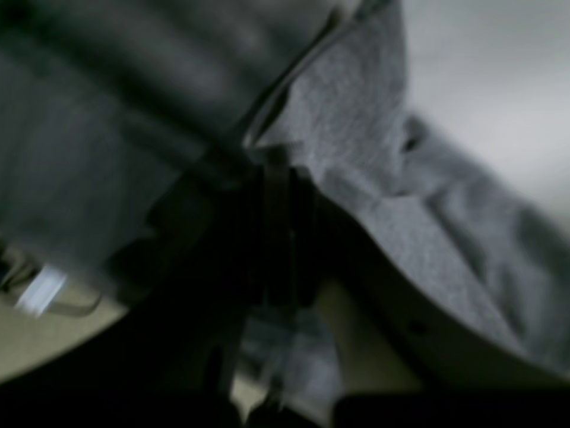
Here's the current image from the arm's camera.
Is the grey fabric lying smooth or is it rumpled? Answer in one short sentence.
The grey fabric is rumpled and folded over in places.
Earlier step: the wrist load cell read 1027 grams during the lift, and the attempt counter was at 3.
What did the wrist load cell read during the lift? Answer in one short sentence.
The wrist load cell read 1027 grams.
Along the viewing direction, how far away is the point at (x=443, y=238)? Roughly is fine. Don't use digits.
twenty-one centimetres
For pixel (x=394, y=201) and pixel (x=100, y=221), which is farther from the camera?
pixel (x=394, y=201)
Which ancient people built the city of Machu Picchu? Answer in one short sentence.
Machu Picchu was built by the Inca.
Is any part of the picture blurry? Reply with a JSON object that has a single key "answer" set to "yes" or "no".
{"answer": "yes"}
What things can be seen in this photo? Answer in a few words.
Grey fabric, dark gripper fingers, a small white tag-like item, a pale surface
Pixel (x=402, y=109) is how far from pixel (x=100, y=221)? Roughly is fine. Don't use digits.
eighteen centimetres
Tell me the distance between pixel (x=67, y=189) and the point at (x=443, y=238). Roughly is fine. Don't use digits.
twenty-two centimetres
